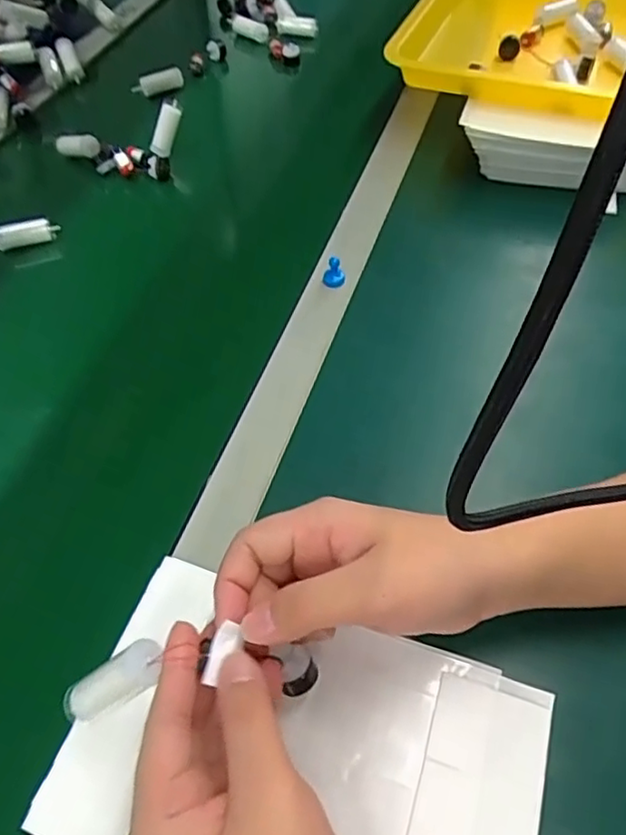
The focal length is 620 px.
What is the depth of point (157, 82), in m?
0.732
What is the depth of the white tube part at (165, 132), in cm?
65.4
